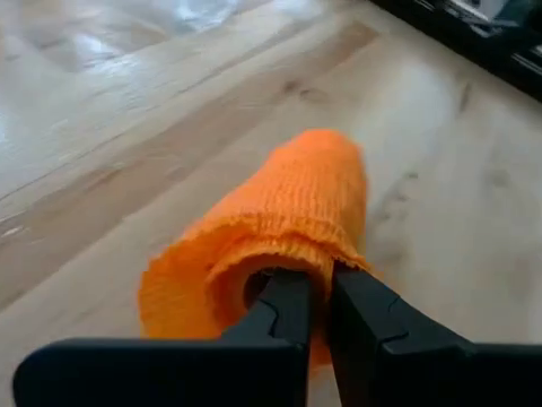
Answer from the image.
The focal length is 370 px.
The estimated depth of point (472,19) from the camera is 37.3 cm.
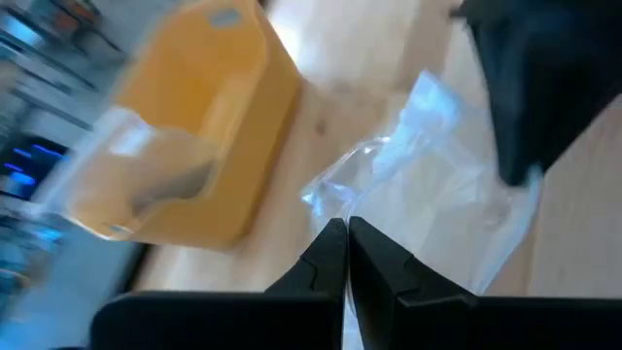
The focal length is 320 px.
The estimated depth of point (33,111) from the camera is 292.1 cm.
